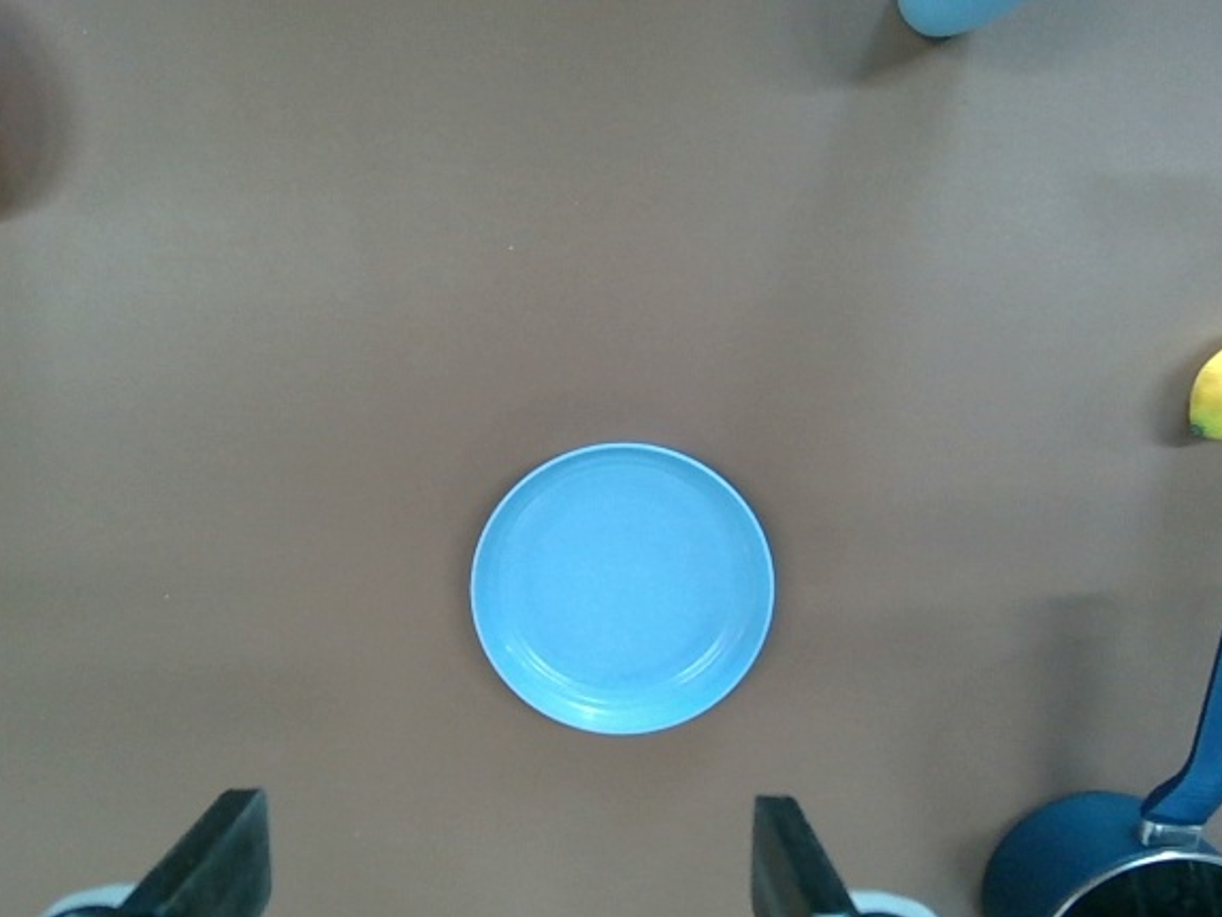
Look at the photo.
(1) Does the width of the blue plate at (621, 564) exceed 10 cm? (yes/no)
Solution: Yes
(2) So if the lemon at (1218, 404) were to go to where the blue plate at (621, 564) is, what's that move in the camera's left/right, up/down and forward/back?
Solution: 36.6 cm left, 10.2 cm down and 5.3 cm forward
